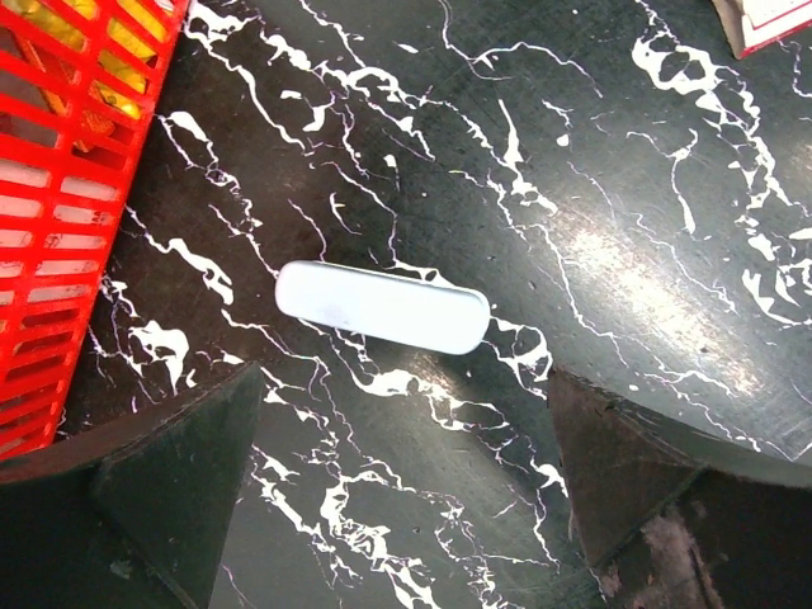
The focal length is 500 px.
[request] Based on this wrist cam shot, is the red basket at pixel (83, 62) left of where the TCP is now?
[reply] Yes.
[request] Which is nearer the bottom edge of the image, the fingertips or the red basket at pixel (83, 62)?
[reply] The fingertips.
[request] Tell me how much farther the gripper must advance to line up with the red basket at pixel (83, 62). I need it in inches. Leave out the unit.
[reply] 5.5
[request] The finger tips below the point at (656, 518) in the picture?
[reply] No.
